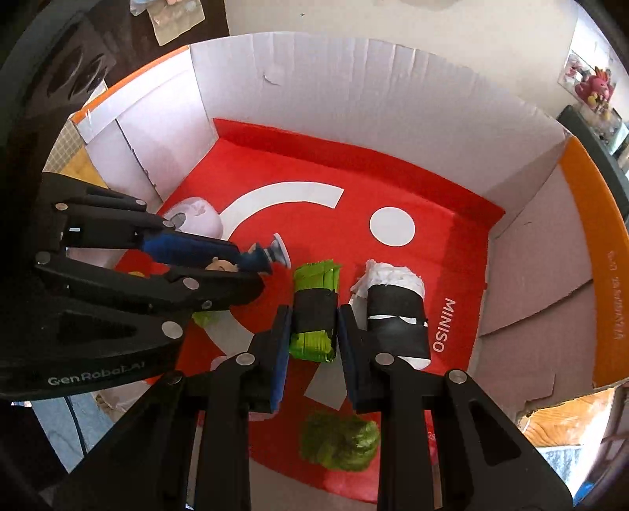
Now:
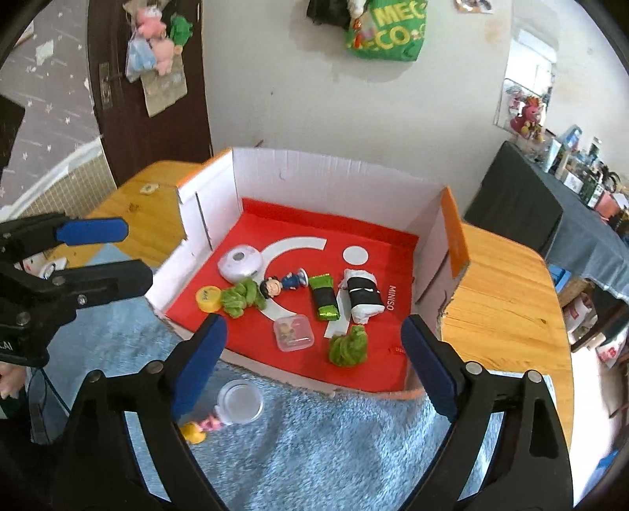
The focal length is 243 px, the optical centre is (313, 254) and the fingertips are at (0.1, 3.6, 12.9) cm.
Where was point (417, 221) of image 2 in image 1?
[508, 184]
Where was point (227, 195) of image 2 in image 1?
[185, 116]
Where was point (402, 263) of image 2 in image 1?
[471, 254]
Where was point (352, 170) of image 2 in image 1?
[397, 67]
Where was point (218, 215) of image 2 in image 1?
[167, 148]
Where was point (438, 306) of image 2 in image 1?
[528, 393]
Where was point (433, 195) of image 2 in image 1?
[545, 142]
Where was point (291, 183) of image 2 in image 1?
[288, 90]
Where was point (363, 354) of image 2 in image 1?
[362, 468]
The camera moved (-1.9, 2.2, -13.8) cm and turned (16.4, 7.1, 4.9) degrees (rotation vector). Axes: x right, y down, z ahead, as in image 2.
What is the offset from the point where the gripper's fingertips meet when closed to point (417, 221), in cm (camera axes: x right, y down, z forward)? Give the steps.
Match in image 1: (508, 184)
Lens distortion: too large to triangulate
Depth by eye: about 28.1 cm
Right of the camera: about 12.9 cm
Down from the camera: about -4.2 cm
Offset = (right, down, depth) - fingertips = (12.9, -4.2, 28.1) - (0.1, 3.6, 12.9) = (12.8, -7.8, 15.2) cm
Between the fingers? no
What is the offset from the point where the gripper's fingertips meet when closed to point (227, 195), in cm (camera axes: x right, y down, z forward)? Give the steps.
Match in image 1: (185, 116)
Lens distortion: too large to triangulate
Depth by eye: about 30.4 cm
Right of the camera: about -11.5 cm
Down from the camera: about -7.9 cm
Offset = (right, down, depth) - fingertips = (-11.5, -7.9, 30.4) - (0.1, 3.6, 12.9) = (-11.6, -11.5, 17.5) cm
Between the fingers? no
